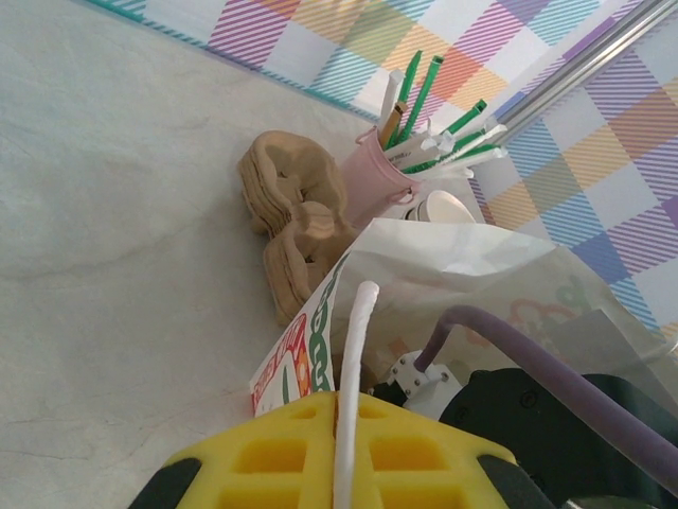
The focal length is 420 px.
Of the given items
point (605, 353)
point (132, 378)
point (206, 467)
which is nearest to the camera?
point (206, 467)

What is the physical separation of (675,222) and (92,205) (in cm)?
80.3

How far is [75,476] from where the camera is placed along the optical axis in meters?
0.278

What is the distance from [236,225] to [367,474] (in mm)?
420

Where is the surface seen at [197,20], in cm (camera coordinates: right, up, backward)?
(-18.4, 31.8, -55.9)

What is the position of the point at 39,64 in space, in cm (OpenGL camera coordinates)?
(-29.1, 19.0, -40.8)

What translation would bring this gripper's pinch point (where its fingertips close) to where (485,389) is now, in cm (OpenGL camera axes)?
(5.5, -1.4, -6.0)

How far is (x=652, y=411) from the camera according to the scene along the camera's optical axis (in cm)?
12.1

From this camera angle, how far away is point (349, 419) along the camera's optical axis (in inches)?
2.89

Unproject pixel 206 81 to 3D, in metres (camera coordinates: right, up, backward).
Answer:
(-0.166, 0.229, -0.542)

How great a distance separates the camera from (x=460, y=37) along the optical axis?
0.675 m

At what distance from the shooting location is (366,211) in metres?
0.552

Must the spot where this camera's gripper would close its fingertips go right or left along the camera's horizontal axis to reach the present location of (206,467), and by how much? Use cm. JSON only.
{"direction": "left", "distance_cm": 2.0}

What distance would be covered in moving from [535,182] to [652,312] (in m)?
0.312

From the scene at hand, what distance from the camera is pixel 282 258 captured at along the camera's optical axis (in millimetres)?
381

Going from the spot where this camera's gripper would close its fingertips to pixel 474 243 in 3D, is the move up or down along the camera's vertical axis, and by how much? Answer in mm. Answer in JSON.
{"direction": "up", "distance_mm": 41}

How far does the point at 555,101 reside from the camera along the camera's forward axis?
0.807m

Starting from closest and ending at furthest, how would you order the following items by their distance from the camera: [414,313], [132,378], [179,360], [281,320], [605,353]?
[605,353], [414,313], [132,378], [179,360], [281,320]

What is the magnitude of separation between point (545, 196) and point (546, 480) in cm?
80.3

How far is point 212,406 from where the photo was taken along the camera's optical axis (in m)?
0.352

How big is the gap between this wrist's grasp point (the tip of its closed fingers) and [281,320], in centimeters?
31.5

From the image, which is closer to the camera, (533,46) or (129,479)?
(129,479)

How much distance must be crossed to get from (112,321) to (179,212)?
132mm

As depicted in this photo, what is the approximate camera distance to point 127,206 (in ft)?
1.290

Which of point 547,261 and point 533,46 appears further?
point 533,46

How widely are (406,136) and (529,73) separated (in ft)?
1.334
